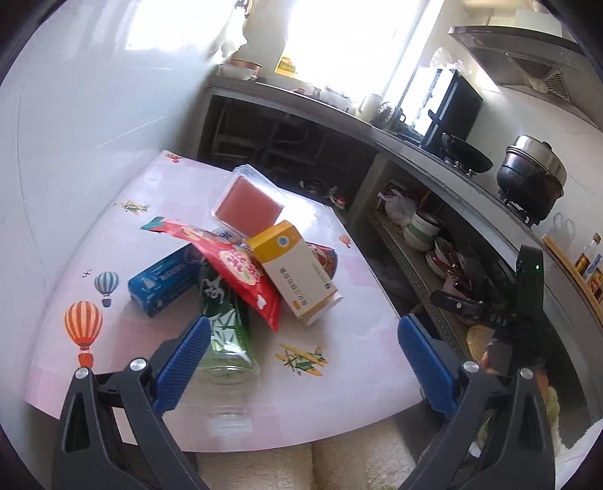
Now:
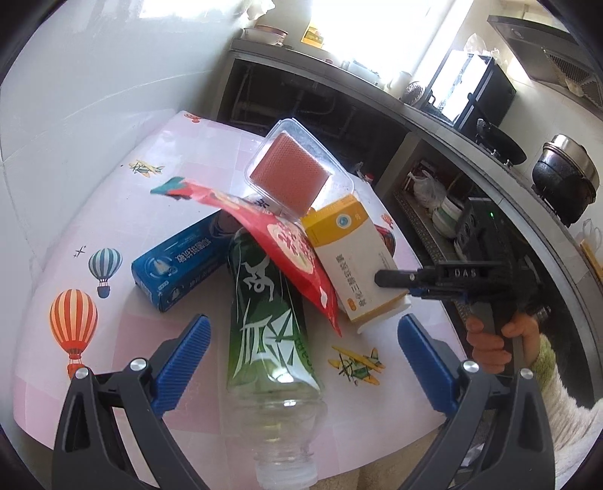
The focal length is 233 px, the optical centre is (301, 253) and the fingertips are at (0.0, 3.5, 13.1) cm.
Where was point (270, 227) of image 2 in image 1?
[222, 253]
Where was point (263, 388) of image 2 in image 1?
[210, 357]
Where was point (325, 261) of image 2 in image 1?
[271, 273]
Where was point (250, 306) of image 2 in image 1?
[207, 308]
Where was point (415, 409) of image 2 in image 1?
[359, 399]
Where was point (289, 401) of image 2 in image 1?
[227, 367]
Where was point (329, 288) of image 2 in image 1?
[271, 294]
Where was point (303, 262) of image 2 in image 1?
[246, 277]
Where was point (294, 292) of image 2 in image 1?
[239, 298]
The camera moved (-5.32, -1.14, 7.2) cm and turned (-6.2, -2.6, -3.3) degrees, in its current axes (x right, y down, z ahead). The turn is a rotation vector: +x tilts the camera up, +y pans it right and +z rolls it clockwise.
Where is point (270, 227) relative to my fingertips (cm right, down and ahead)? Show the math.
In image 1: (222, 253)
Lens distortion: too large to triangulate
Depth ≈ 17.9 cm
Right of the camera = (x - centre x) · depth / focal length = (270 - 301) · 17.9 / 233 = -2.4 cm
Down from the camera = (y - centre y) · depth / focal length = (227 - 253) · 17.9 / 233 = -2.0 cm
Offset = (right, down, depth) - fingertips = (-2.4, -2.0, 17.9) - (0.0, 3.5, 13.1) = (-2.4, -5.5, 4.8) cm
If I closed now, would that point be between the fingertips? no
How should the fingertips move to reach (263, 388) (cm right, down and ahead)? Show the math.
In image 1: (210, 357)
Lens distortion: noticeable, but triangulation still works here
With the camera's turn undone = (210, 357) rotated by (6.2, 2.6, 3.3) degrees = (220, 322)
Shift in y = 322 - 388 = -66 px
Pixels from centre = 322 - 253 = 69 px
Depth = (focal length · move down - pixels from centre · move ahead) / shift = (233 · (-1.14) - 69 · 7.2) / (-66) = (-265.62 - 496.8) / (-66) = -762.42 / (-66) = 11.6 cm
Right of the camera ≈ -2.2 cm
Down from the camera ≈ 7.7 cm
Offset = (right, down, depth) - fingertips = (-2.2, 7.7, 11.6) - (0.0, 3.5, 13.1) = (-2.2, 4.2, -1.5) cm
If I closed now, would that point be between the fingertips? no
